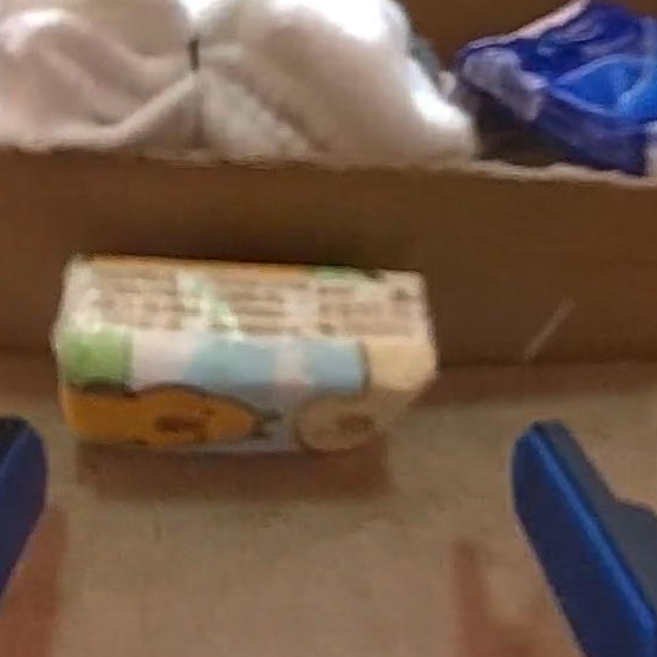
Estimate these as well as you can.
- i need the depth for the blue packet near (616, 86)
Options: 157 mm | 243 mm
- 157 mm
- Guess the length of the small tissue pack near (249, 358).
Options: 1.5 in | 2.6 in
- 2.6 in
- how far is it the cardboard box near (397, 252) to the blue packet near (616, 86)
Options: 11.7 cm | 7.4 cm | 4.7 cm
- 7.4 cm
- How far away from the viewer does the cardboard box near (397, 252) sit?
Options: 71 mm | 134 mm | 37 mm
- 134 mm
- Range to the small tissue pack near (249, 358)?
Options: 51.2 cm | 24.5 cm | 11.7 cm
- 11.7 cm
